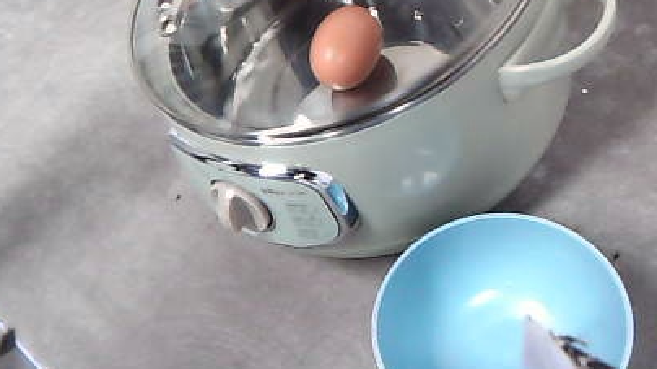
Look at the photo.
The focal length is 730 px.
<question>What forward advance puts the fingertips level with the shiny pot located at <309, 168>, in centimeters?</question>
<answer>~23.6 cm</answer>
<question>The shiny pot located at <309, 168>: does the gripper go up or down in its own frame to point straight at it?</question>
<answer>down</answer>
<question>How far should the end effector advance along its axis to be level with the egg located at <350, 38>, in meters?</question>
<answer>~0.341 m</answer>
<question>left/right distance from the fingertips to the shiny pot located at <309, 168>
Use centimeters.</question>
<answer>1.5 cm to the right</answer>
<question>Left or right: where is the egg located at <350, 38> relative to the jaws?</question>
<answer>right</answer>
